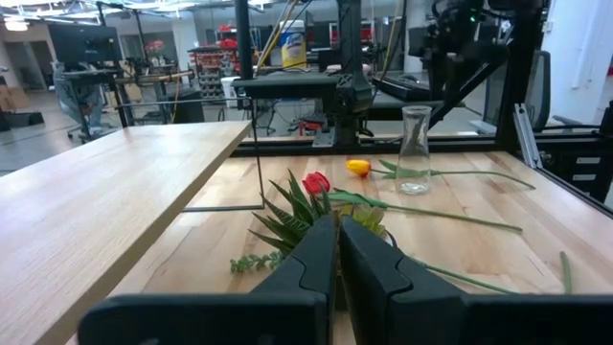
1. Along the direction of approach, how far does the green leaf at pixel <282, 230> lie ahead of the tips, in mm? Digits only.
169
2. wrist camera: gripper needs up or down to point at the green leaf at pixel <282, 230>?
down
3. In this picture, the green leaf at pixel <282, 230> is left of the gripper or right?
left
